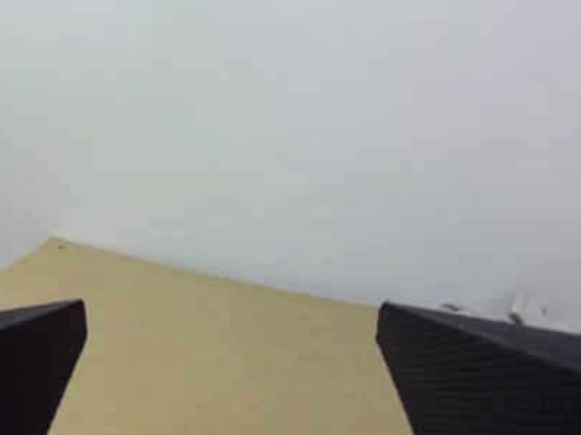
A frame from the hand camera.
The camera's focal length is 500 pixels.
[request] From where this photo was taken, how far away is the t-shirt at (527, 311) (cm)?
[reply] It's about 61.6 centimeters away.
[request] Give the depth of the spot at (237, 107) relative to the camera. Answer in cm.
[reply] The depth is 54.2 centimeters.
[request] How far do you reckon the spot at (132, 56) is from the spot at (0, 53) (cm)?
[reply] I'd say 17.7 centimeters.
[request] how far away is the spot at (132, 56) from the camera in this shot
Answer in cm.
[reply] It's about 52.2 centimeters away.
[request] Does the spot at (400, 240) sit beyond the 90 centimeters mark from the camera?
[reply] No.
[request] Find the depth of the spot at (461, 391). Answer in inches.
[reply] 3.1 inches.
